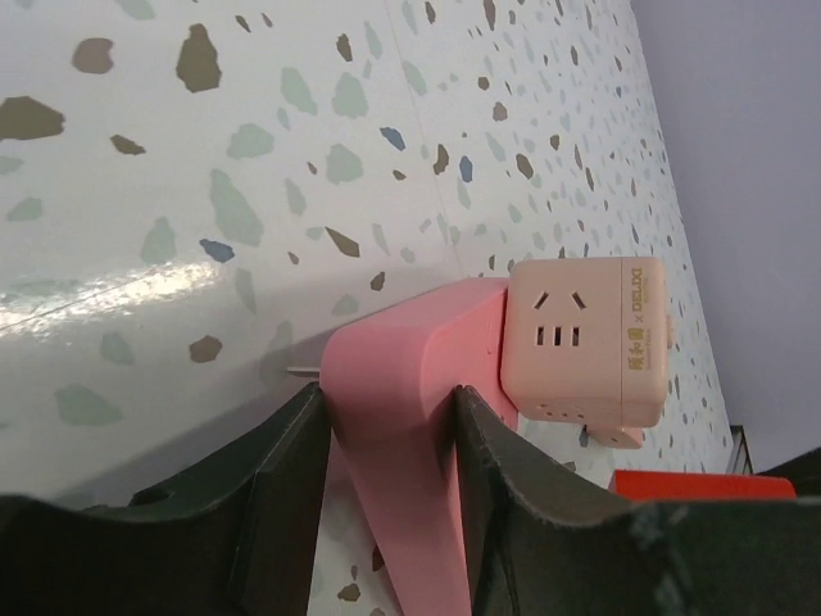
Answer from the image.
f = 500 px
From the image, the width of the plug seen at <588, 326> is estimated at 58 mm.
